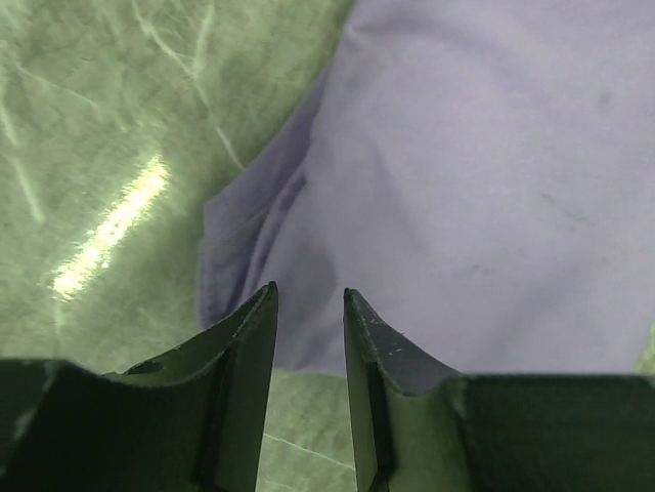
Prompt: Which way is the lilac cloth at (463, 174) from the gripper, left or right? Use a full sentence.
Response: For alignment with the lilac cloth at (463, 174), the direction of travel is right.

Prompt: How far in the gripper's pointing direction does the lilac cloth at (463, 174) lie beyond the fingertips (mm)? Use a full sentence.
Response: Along where the gripper points, the separation between its tips and the lilac cloth at (463, 174) is 64 millimeters.

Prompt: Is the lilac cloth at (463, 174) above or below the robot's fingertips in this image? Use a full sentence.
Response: In the image, the lilac cloth at (463, 174) is above the robot's fingertips.

